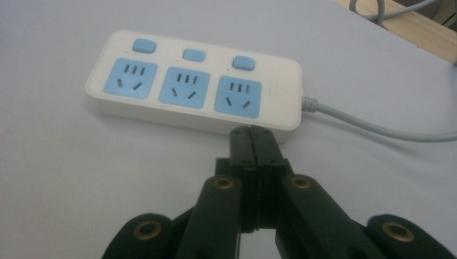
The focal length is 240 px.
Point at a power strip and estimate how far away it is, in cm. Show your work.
Location: (175, 82)
Edges: (93, 68), (300, 104)
Size in the image = sqrt((300 - 93)**2 + (104 - 68)**2) = 210 px
Physical size ~ 16.6 cm
Distance = focal length * physical size / size in the image = 240 * 16.6 / 210 = 19.0 cm
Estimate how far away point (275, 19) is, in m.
0.268
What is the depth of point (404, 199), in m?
0.194
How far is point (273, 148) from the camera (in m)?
0.089
